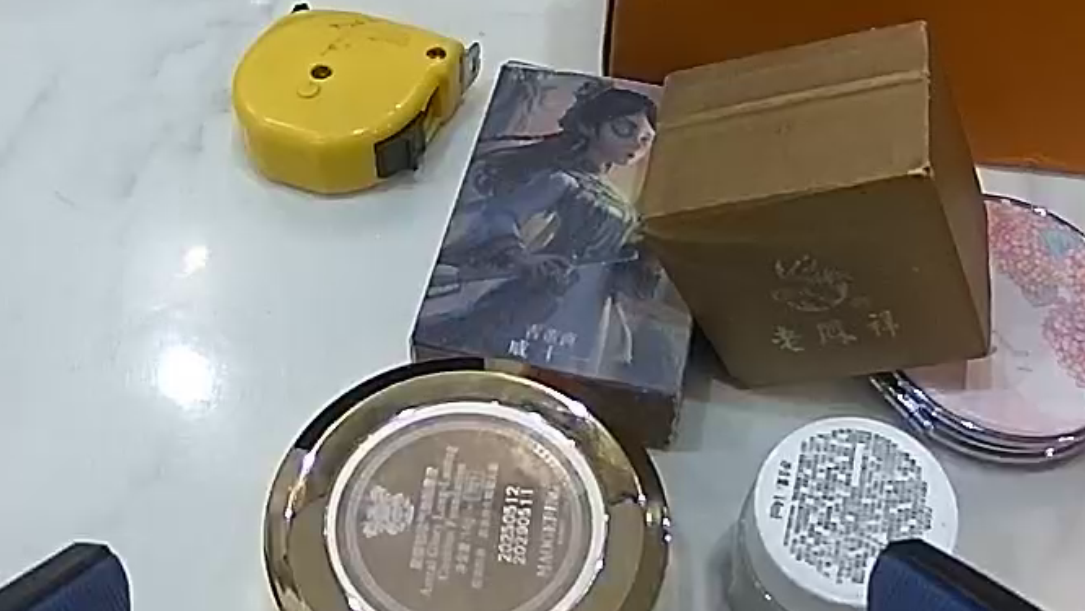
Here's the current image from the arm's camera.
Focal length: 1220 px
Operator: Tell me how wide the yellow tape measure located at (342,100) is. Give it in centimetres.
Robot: 5.5 cm, roughly.
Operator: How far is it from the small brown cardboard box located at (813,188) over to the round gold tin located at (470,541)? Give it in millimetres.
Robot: The distance is about 88 mm.
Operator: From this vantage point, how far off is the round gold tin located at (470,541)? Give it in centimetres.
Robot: Around 21.5 cm.
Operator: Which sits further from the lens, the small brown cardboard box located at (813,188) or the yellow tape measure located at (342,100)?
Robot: It's the yellow tape measure.
